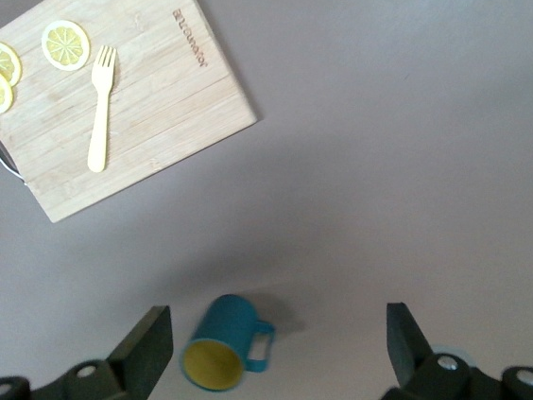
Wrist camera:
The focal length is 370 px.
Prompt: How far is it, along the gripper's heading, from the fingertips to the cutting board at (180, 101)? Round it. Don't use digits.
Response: thirty centimetres

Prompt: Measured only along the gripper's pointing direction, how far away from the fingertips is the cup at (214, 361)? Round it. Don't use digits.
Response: twenty-nine centimetres

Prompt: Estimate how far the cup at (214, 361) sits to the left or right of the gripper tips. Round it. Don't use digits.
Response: ten centimetres to the left

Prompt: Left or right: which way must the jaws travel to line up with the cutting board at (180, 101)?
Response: left

